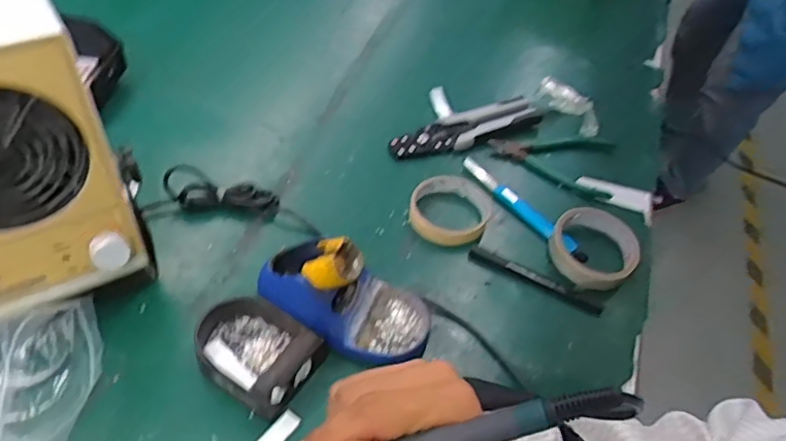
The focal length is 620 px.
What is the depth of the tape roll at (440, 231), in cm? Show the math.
Edges: (408, 210), (493, 210)
Physical size across the line of sight ≈ 9.1 cm
Apparent size = 493 − 408 = 85 px
Distance from the camera = focal length × physical size ÷ apparent size = 620 × 9.1 ÷ 85 = 66.4 cm
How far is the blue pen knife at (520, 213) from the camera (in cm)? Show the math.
Edges: (462, 163), (587, 261)
Physical size across the line of sight ≈ 17.5 cm
Apparent size = √((587 − 462)² + (261 − 163)²) = 159 px
Distance from the camera = focal length × physical size ÷ apparent size = 620 × 17.5 ÷ 159 = 68.2 cm
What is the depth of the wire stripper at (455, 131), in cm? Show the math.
Edges: (391, 156), (534, 102)
Physical size across the line of sight ≈ 18.8 cm
Apparent size = √((534 − 391)² + (156 − 102)²) = 153 px
Distance from the camera = focal length × physical size ÷ apparent size = 620 × 18.8 ÷ 153 = 76.2 cm
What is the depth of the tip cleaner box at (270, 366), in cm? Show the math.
Edges: (206, 314), (302, 386)
Physical size across the line of sight ≈ 10.3 cm
Apparent size = √((302 − 206)² + (386 − 314)²) = 120 px
Distance from the camera = focal length × physical size ÷ apparent size = 620 × 10.3 ÷ 120 = 53.2 cm
